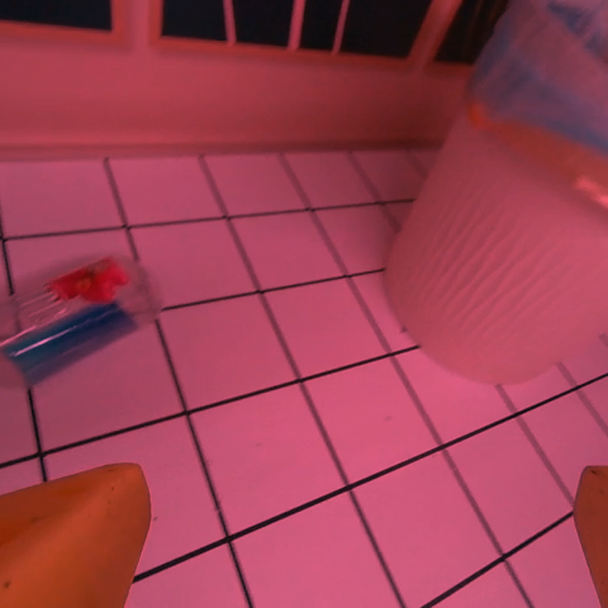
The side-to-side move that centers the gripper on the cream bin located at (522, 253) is 12 cm right.
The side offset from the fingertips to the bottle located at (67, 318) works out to 21 cm left.
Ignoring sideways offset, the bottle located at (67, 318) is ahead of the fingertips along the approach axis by 25 cm.
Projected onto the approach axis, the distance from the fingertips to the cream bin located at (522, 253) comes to 28 cm.
